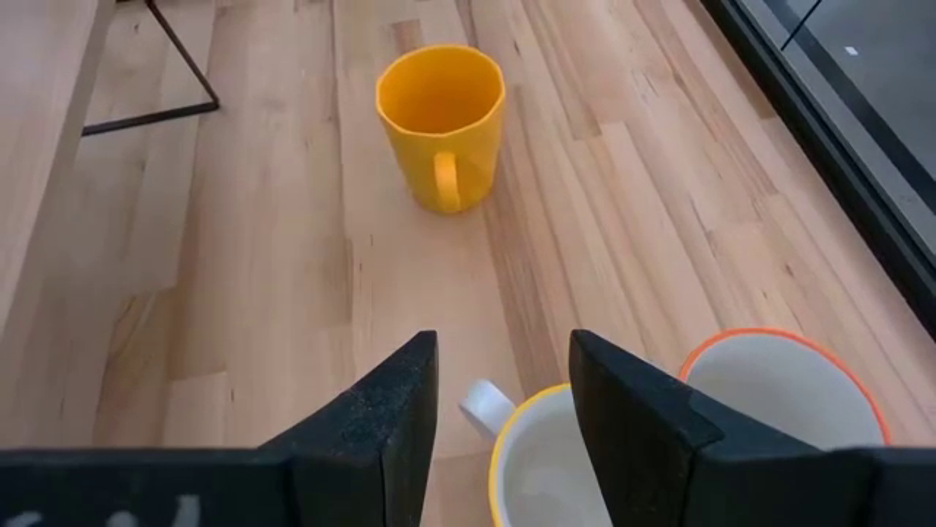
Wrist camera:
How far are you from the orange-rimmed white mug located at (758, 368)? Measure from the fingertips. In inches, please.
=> The gap is 7.0 inches.
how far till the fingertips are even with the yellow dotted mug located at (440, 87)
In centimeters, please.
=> The yellow dotted mug located at (440, 87) is 28.6 centimeters ahead.
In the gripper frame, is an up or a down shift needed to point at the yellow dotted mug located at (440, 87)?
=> To aim directly at the yellow dotted mug located at (440, 87), the end effector must shift, in its own frame, up.
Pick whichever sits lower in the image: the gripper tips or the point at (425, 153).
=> The gripper tips are lower in the image.
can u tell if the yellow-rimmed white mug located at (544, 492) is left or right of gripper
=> Confirmed: right.
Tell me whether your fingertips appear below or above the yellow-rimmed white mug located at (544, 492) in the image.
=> The fingertips appear above the yellow-rimmed white mug located at (544, 492) in the image.
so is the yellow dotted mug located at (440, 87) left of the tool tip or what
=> yep
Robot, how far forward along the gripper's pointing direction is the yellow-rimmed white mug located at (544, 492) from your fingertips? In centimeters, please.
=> Looks like 9.9 centimeters.
